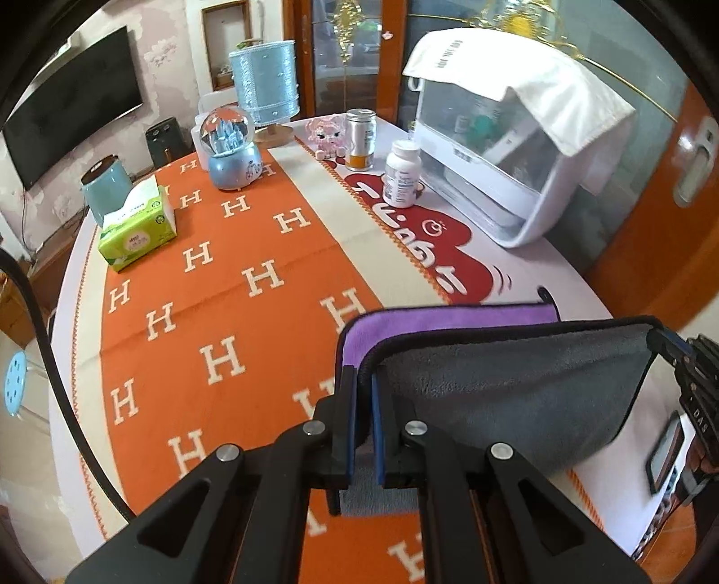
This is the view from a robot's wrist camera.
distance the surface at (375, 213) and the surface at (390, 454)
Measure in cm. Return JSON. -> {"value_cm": 37.1}
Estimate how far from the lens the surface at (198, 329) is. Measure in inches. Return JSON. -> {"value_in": 11.2}
